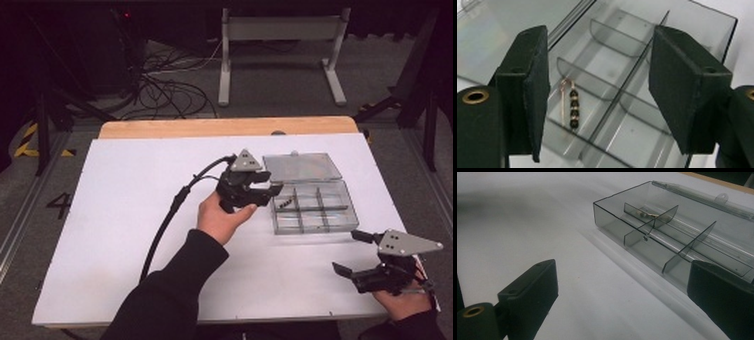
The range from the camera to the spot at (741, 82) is 293 mm.
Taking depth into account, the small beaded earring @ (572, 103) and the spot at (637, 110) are 54 mm apart.
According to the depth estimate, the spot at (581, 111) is 241 mm from the camera.
